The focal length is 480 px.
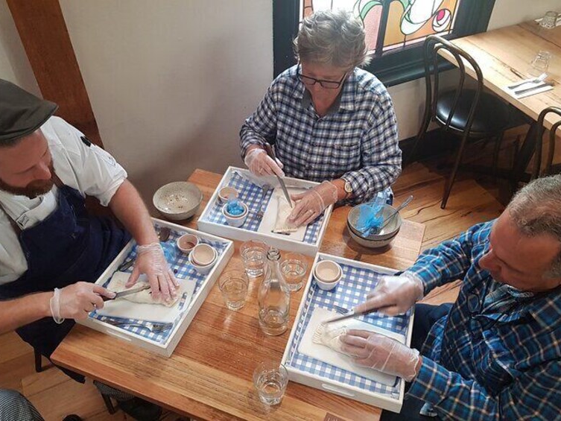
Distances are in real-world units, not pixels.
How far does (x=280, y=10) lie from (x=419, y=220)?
5.21 feet

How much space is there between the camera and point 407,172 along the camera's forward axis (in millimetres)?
3510

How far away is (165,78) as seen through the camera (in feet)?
7.72

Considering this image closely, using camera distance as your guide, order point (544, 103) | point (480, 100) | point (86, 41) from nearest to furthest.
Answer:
1. point (86, 41)
2. point (544, 103)
3. point (480, 100)

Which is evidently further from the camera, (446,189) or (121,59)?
(446,189)

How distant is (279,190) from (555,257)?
1.03 m

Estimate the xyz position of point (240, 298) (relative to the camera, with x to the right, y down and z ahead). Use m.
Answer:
(-0.13, 0.29, 1.57)

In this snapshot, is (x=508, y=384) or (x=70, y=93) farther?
(x=70, y=93)

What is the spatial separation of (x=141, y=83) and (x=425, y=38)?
176 centimetres

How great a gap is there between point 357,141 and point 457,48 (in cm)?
107

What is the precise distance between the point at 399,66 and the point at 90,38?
1.88 metres

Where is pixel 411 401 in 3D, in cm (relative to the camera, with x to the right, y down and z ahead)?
(44, 64, 160)

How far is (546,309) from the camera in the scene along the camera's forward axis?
1.27 meters

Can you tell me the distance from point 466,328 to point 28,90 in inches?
79.6

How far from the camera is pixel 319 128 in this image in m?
2.04

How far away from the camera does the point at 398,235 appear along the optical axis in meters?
1.82

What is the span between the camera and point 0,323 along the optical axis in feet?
4.84

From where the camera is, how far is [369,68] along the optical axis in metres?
2.97

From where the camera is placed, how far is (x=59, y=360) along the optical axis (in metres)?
1.44

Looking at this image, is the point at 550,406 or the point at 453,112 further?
the point at 453,112

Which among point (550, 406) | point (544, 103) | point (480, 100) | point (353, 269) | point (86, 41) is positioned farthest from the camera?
point (480, 100)

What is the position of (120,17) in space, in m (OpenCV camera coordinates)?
(-0.69, -0.84, 2.06)

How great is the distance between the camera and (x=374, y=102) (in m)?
1.96
